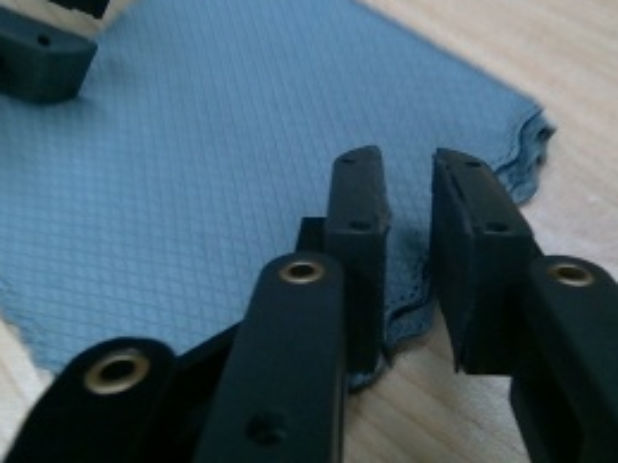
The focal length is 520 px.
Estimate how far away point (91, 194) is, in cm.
12.9
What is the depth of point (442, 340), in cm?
10.7
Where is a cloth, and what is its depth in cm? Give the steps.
Location: (118, 201)
Edge pixels: (22, 330), (442, 52)
Apparent size = sqrt((442 - 22)^2 + (330 - 52)^2) = 504 px
True size ≈ 12.4 cm
Depth = focal length * true size / apparent size = 520 * 12.4 / 504 = 12.8 cm
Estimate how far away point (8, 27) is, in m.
0.12
